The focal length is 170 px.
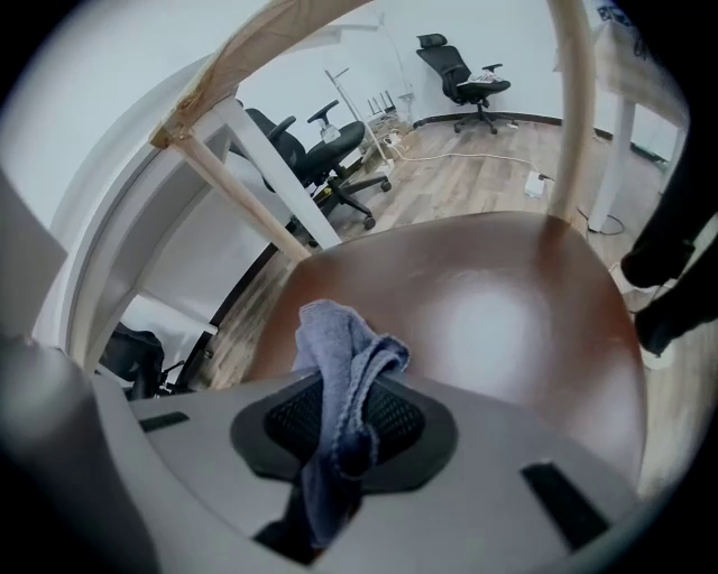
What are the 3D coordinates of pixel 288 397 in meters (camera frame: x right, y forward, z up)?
(-0.027, 0.065, -0.049)

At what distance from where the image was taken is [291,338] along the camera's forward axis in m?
0.174

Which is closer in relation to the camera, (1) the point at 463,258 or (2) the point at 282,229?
(1) the point at 463,258

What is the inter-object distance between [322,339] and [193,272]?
142.0cm

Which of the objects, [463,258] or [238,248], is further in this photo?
[238,248]

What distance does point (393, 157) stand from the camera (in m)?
1.211

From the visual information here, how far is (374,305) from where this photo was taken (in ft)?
0.476

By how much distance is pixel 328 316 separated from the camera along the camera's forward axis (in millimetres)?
100

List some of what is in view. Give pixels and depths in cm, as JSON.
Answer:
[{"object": "cloth", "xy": [334, 376], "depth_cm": 8.4}, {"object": "seat", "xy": [494, 315], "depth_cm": 9.3}]

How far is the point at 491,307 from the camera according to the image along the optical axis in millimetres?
97

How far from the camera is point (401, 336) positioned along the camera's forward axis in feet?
0.391

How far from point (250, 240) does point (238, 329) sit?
66.9 cm

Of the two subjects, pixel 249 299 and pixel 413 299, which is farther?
pixel 249 299

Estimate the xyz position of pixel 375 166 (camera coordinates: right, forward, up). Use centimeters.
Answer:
(18.7, 113.3, 92.7)

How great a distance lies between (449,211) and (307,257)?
2.552 ft

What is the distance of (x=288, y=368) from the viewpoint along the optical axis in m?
0.153

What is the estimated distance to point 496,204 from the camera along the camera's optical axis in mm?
599

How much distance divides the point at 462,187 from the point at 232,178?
3.429 feet
